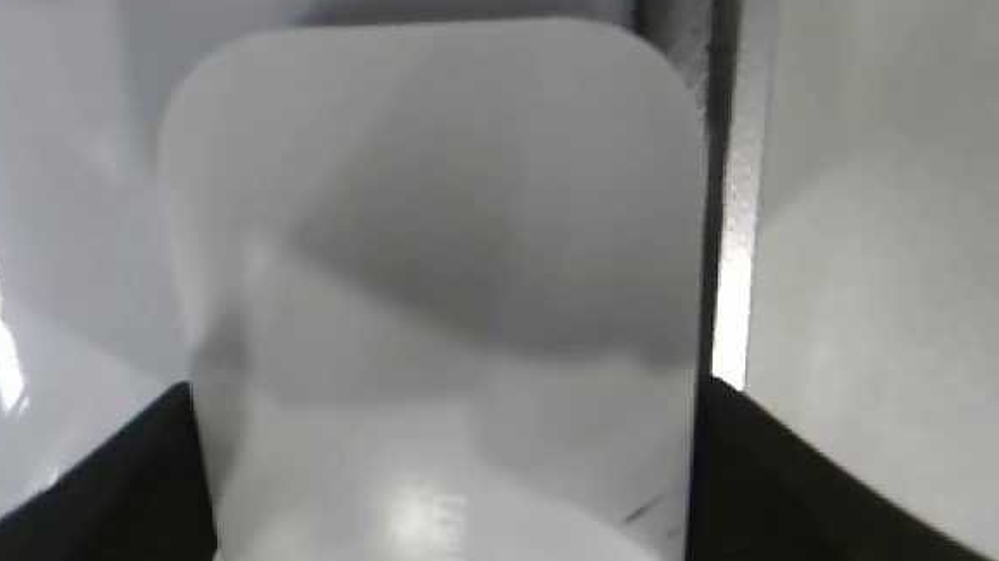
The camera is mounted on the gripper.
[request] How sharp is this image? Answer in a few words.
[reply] Blurry, with little fine detail.
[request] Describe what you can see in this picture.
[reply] A pale grey, smooth object with rounded upper corners fills much of the view, with soft shadows and reflections across it. Dark shapes show at the lower left and lower right, and a thin bright strip runs beside a dark gap on the right. The surfaces around it are plain and grey.
[request] In the image from the wrist camera, what shift lines the gripper up on the point at pixel column 439, row 373 in m?
[reply] Slide 0.001 m to the left and 0.017 m up.
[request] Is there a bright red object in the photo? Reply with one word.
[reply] No
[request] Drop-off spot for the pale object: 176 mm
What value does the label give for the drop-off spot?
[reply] The label gives 176 mm for the drop-off spot.
